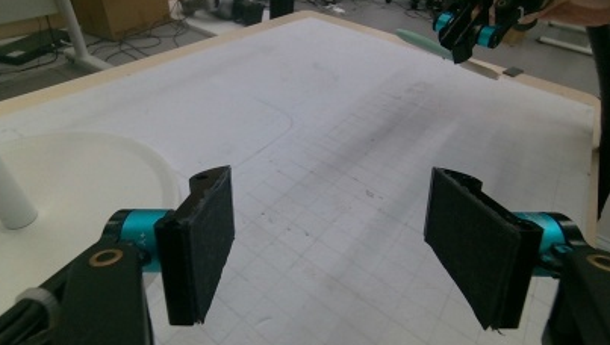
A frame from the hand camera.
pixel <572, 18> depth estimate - 32 centimeters.
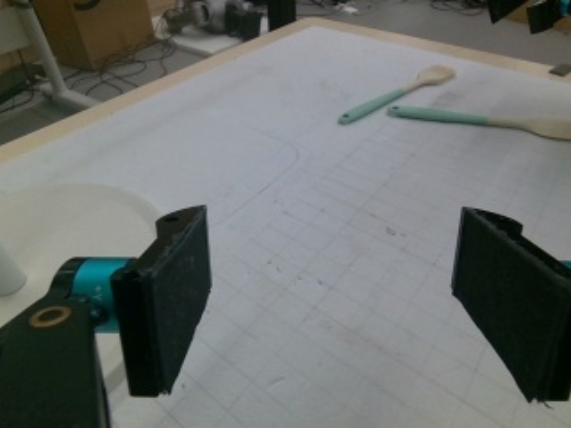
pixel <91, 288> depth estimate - 8 centimeters.
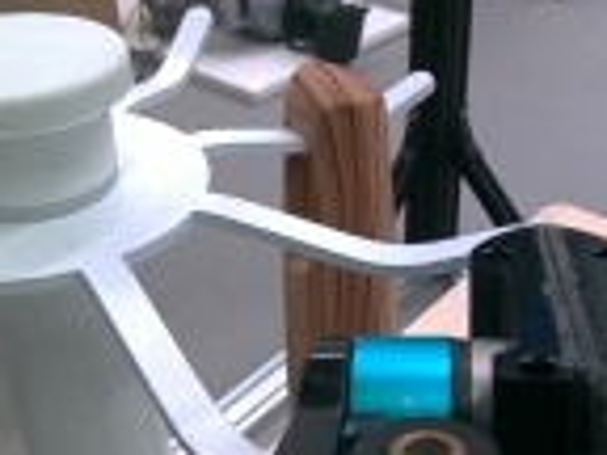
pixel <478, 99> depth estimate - 247 centimeters.
